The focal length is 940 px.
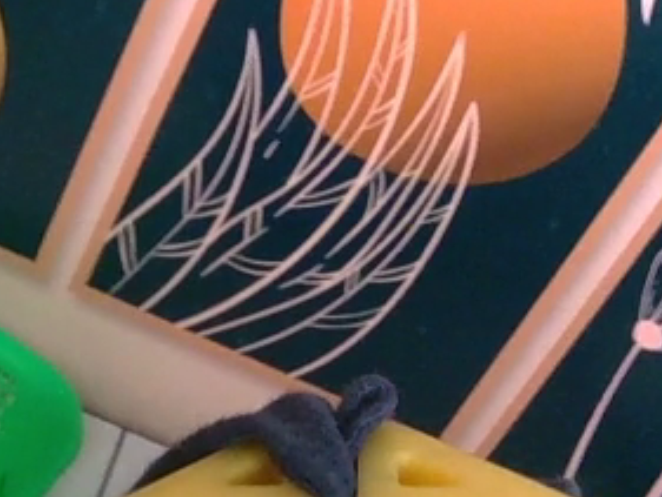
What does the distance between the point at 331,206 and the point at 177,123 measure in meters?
0.124

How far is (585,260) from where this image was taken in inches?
26.90

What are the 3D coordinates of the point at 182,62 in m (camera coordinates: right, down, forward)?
(-0.101, -0.126, 0.621)

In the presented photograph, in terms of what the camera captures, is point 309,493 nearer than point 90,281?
Yes

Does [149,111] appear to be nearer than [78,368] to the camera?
Yes

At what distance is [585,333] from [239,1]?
35.7cm

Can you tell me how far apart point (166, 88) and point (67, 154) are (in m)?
0.091

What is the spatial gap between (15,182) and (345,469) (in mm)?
639

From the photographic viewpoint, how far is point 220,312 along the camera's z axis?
721 mm

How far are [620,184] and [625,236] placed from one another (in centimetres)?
4.2

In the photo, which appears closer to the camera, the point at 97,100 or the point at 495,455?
the point at 97,100

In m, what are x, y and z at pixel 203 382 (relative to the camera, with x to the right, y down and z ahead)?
(-0.101, 0.105, 0.755)

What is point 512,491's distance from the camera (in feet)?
0.264

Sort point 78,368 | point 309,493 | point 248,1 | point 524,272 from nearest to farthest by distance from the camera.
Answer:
point 309,493 → point 248,1 → point 524,272 → point 78,368

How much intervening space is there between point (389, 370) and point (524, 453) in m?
0.134

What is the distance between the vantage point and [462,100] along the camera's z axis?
0.626 meters

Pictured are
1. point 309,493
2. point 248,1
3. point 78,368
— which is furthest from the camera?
point 78,368

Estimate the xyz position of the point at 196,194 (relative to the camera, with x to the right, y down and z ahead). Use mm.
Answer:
(-97, -40, 672)

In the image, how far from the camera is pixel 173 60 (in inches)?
24.44

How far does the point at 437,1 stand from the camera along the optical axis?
592mm

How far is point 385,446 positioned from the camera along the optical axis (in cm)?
8.8

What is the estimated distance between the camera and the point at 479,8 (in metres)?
0.593

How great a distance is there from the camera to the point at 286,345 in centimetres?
73.3
